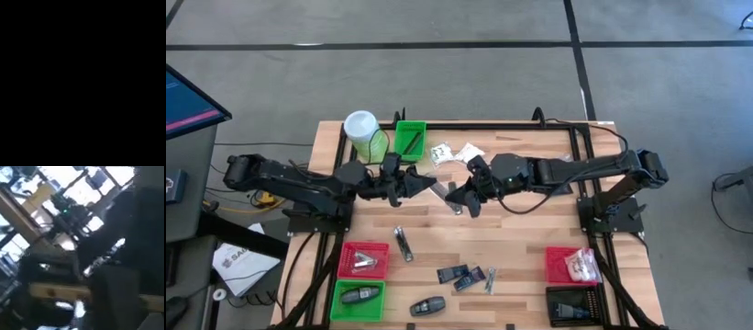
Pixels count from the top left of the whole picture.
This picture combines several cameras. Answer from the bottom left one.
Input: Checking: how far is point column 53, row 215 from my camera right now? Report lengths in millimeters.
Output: 2379
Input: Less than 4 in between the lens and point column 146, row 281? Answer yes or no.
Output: no
